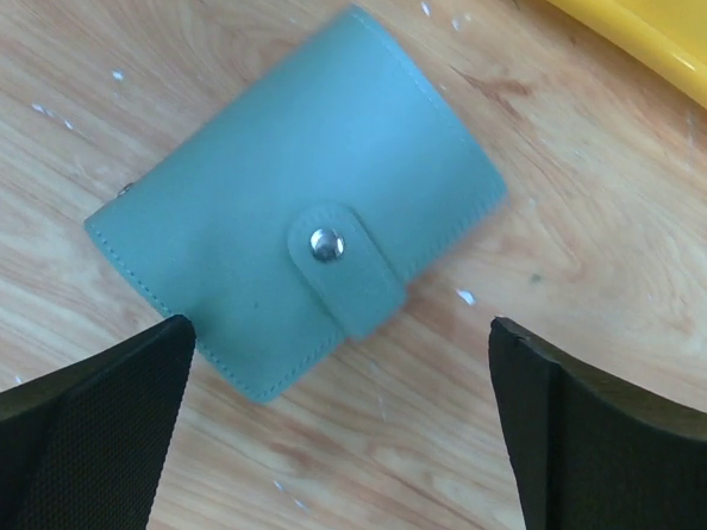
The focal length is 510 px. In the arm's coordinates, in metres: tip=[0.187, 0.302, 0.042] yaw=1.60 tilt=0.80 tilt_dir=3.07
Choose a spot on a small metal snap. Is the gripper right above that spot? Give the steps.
Small metal snap: at (326, 244)
Spot straight below the gripper: (339, 329)
Offset right in the picture ≈ -0.004 m
Offset up in the picture ≈ 0.025 m
Picture right, in the arm's axes = (cos(yaw), sin(yaw)) = (cos(1.60), sin(1.60)) = (-0.029, 1.000)
Picture up, in the arm's axes = (-sin(yaw), cos(yaw)) = (-1.000, -0.029)
Move = offset right * picture right + offset up * picture up = -0.004 * (-0.029, 1.000) + 0.025 * (-1.000, -0.029) = (-0.025, -0.005) m
New position = tip + move = (0.187, 0.302) + (-0.025, -0.005) = (0.162, 0.297) m
Distance to move = sqrt((-0.025)^2 + (-0.005)^2) = 0.025 m
Lined up (within 0.02 m)? 0.025 >= 0.02, so no
